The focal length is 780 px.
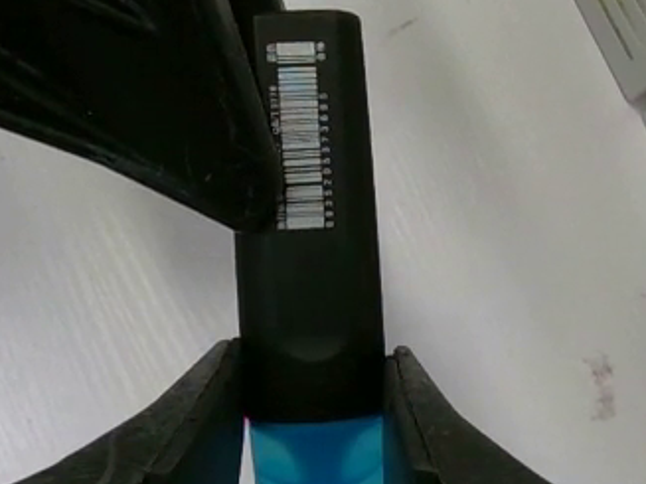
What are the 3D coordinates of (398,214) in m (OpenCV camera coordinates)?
(0.032, -0.011, 0.328)

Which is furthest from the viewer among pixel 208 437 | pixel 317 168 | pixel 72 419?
pixel 72 419

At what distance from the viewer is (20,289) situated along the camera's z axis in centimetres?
32.8

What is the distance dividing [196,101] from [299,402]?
5.4 centimetres

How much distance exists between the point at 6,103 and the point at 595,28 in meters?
0.277

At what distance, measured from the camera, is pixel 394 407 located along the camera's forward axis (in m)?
0.111

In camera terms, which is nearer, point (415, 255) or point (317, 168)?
point (317, 168)

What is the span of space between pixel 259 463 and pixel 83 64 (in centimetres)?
7.5

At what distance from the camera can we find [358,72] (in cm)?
13.4

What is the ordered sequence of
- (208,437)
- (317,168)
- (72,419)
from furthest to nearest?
(72,419) > (317,168) > (208,437)

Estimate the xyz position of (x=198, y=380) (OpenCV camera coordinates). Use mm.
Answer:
(-20, 22, 122)

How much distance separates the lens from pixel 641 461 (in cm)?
31.3

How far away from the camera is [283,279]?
13.4 cm

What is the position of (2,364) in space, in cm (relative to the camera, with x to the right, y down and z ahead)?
(-13.4, 5.1, 32.5)

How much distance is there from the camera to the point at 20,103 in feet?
0.388

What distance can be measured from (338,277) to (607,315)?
0.725 feet

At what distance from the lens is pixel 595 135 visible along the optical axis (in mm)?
330

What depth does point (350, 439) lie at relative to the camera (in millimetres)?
137

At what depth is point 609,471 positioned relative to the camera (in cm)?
31.3

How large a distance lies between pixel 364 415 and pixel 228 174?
0.049 m

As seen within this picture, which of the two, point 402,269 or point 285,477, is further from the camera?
point 402,269

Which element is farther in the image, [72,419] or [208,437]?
[72,419]

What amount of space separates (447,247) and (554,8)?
0.115 m
